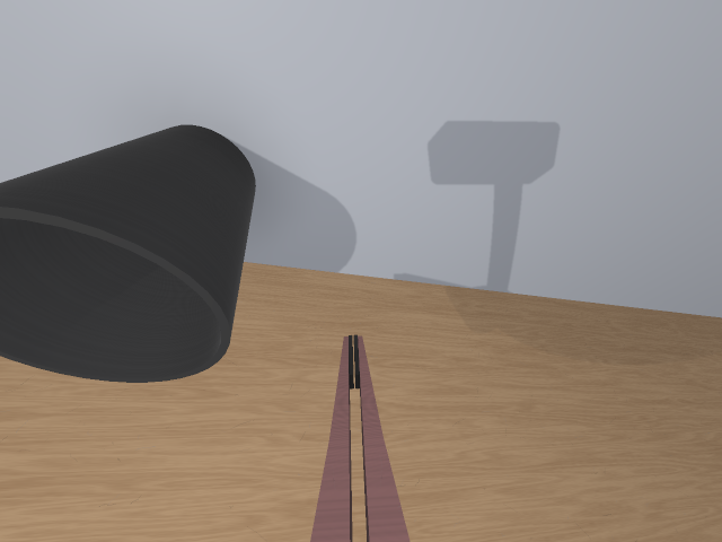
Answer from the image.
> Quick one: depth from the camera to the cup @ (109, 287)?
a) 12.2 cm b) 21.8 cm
a
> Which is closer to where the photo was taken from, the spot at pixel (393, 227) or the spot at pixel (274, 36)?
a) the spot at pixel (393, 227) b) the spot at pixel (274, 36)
b
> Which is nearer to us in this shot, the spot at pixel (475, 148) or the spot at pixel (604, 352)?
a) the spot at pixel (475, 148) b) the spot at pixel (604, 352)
a
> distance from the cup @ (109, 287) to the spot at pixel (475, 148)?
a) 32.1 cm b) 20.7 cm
b
